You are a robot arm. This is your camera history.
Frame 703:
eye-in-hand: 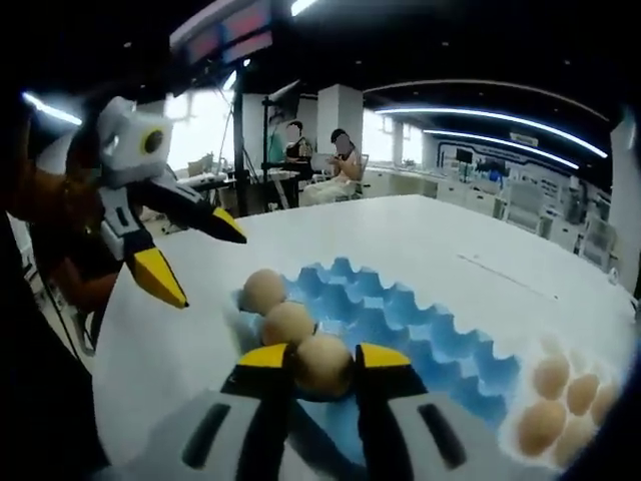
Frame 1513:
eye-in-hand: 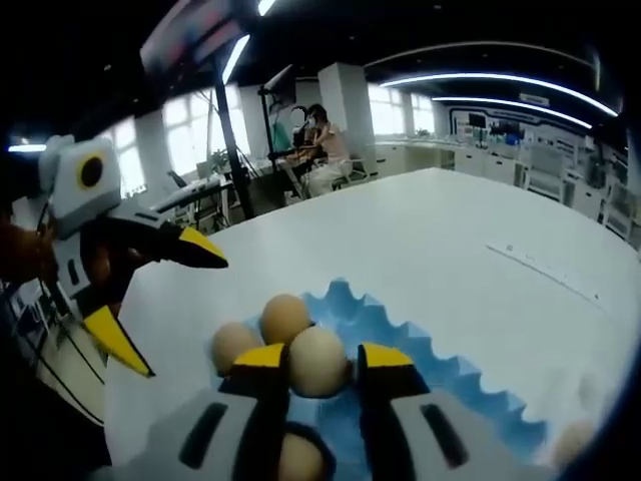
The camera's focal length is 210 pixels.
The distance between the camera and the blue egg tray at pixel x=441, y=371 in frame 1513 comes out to 0.11 meters.
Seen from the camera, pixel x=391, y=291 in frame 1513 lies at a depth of 0.23 meters.
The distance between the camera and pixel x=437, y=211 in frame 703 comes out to 0.69 meters.
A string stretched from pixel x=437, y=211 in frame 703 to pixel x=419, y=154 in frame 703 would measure 6.30 meters.
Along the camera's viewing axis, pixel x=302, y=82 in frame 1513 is 3.79 meters out.
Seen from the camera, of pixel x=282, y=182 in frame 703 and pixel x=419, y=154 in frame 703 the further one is pixel x=419, y=154 in frame 703.
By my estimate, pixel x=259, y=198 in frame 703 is 2.02 meters from the camera.
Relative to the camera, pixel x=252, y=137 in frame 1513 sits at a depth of 3.79 meters.
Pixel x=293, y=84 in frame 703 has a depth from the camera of 1.31 meters.
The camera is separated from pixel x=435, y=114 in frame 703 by 4.43 meters.
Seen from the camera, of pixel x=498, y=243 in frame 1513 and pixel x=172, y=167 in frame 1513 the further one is pixel x=172, y=167 in frame 1513.
